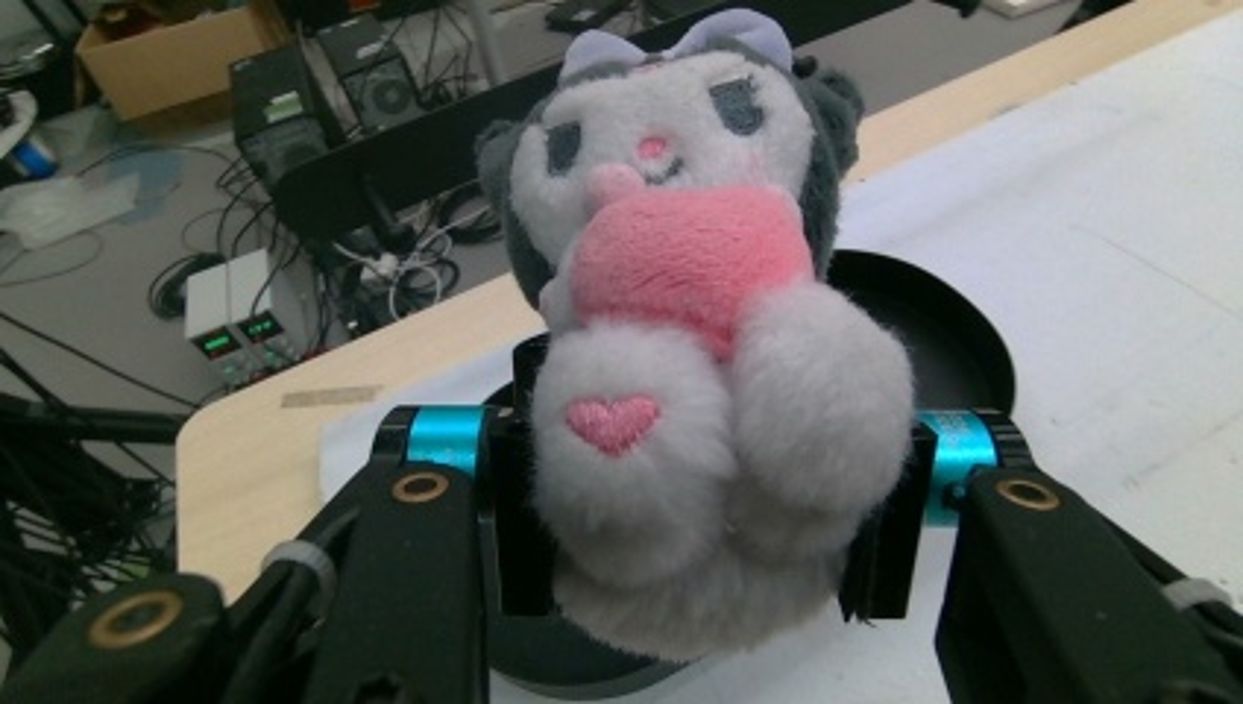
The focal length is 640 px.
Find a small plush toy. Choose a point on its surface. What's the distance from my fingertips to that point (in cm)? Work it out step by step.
Where the fingertips would meet: at (676, 394), depth ≈ 11.4 cm
Small plush toy: at (722, 400), depth ≈ 6.5 cm
Forward = object depth - fingertip depth = 6.5 - 11.4 = -4.9 cm
Right of the fingertips ≈ 0.1 cm
Down from the fingertips ≈ -0.3 cm
Total distance = √(forward² + right² + down²) = √((-4.9)² + 0.1² + (-0.3)²) = 4.9 cm
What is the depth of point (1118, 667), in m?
0.048
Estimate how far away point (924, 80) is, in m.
1.768
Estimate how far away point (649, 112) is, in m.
0.081
